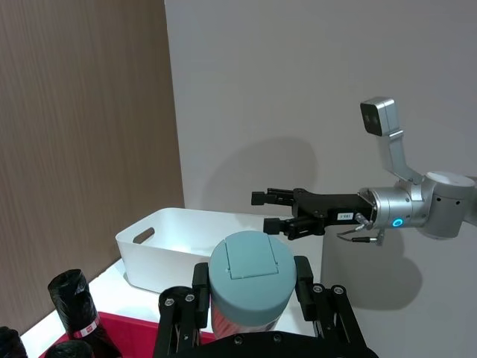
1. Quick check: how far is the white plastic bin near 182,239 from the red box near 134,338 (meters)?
0.344 metres.
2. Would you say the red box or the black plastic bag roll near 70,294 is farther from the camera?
The red box.
